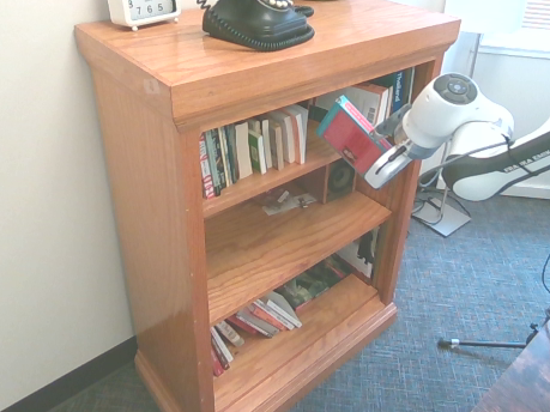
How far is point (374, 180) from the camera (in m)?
0.919
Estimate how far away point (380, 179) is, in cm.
90.6
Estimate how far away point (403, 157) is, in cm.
90.8
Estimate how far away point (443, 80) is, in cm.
79.0
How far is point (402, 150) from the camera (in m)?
0.895
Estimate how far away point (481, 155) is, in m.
0.754
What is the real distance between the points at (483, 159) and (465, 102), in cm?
9.5
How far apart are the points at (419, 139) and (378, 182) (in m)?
0.119
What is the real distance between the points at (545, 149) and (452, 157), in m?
0.146
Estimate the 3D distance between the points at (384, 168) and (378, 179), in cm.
3.0
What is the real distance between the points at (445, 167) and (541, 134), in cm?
15.7
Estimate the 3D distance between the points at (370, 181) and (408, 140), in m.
0.112
